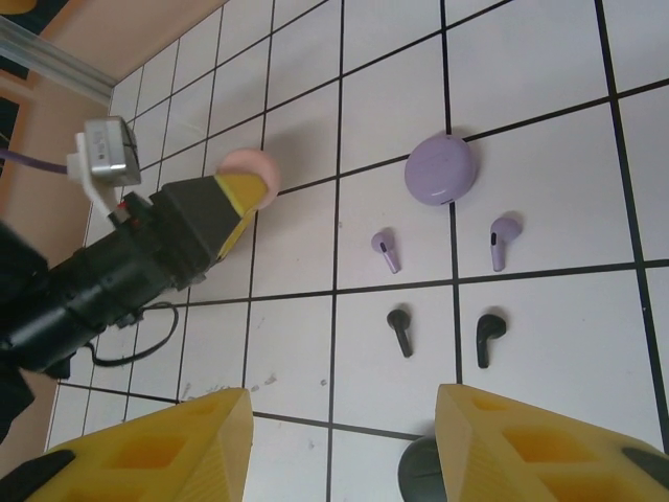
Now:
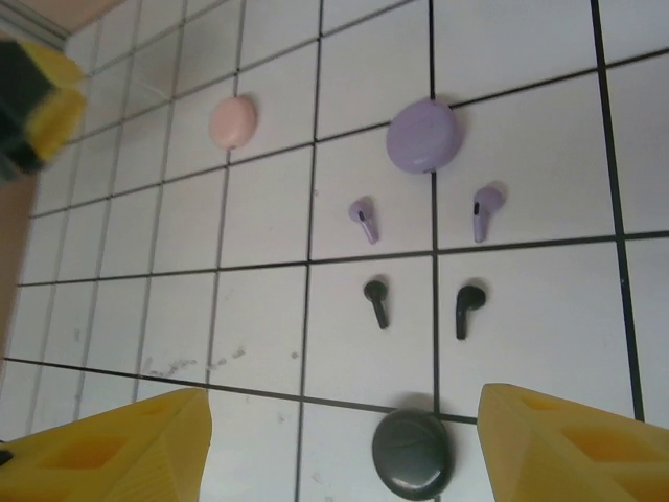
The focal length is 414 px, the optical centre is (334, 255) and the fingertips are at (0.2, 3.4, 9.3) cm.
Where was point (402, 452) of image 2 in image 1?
[427, 481]
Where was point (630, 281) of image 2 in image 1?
[652, 309]
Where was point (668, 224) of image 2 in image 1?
out of view
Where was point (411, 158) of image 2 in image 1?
[428, 191]
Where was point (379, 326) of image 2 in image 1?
[403, 355]
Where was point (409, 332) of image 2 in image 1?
[432, 360]
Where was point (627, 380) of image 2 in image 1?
[653, 410]
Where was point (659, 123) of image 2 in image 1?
out of view
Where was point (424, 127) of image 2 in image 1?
[440, 160]
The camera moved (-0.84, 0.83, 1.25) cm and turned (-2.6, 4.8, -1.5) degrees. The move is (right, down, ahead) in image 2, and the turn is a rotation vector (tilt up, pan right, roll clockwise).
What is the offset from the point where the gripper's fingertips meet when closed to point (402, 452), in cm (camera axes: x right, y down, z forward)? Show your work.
In image 1: (427, 481)
Lens distortion: small
Corrected for the turn = (427, 481) rotated by (2.6, -4.8, 1.5) degrees = (384, 456)
Parallax in x = 384 - 402 = -18 px
Pixels from centre = 384 - 334 = 50 px
Depth = (focal length * move right - pixels from centre * move ahead) / parallax = (414 * (-0.84) - 50 * 1.25) / (-18) = (-347.76 - 62.5) / (-18) = -410.26 / (-18) = 22.8 cm
Right of the camera = (x - centre x) * depth / focal length = (402 - 334) * 22.8 / 414 = 3.7 cm
Down from the camera = (y - centre y) * depth / focal length = (452 - 255) * 22.8 / 414 = 10.8 cm
From the fingertips = (right, down, depth) - fingertips = (3.7, 10.8, 22.8) - (0.2, 3.4, 9.3) = (3.5, 7.4, 13.5) cm
Between the fingers? no
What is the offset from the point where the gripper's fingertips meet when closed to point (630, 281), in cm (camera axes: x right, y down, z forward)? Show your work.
In image 1: (652, 309)
Lens distortion: small
Corrected for the turn = (652, 309) rotated by (2.6, -4.8, 1.5) degrees = (598, 295)
Parallax in x = 598 - 630 = -32 px
Pixels from centre = 598 - 334 = 264 px
Depth = (focal length * move right - pixels from centre * move ahead) / parallax = (414 * (-0.84) - 264 * 1.25) / (-32) = (-347.76 - 330) / (-32) = -677.76 / (-32) = 21.2 cm
Right of the camera: about 15.4 cm
Down from the camera: about 1.4 cm
From the fingertips = (right, down, depth) - fingertips = (15.4, 1.4, 21.2) - (0.2, 3.4, 9.3) = (15.2, -2.0, 11.9) cm
Between the fingers? no
